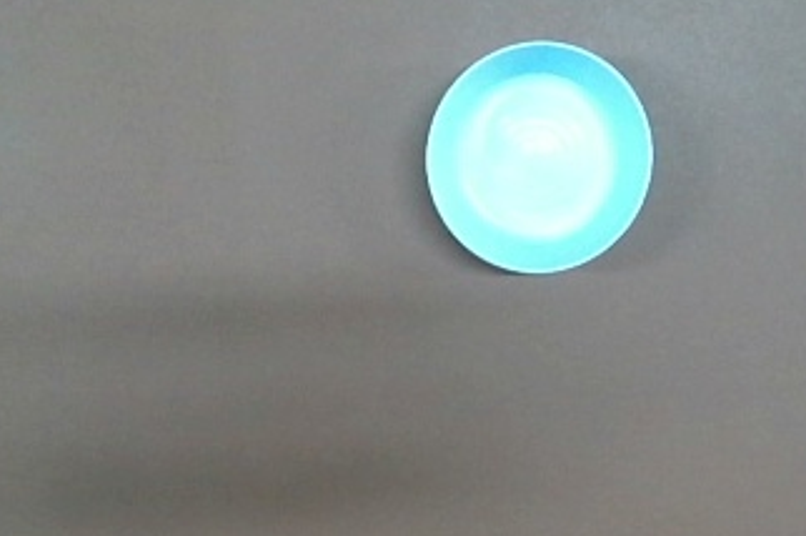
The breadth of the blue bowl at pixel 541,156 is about 12.4cm.
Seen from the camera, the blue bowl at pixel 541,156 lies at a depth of 54.6cm.
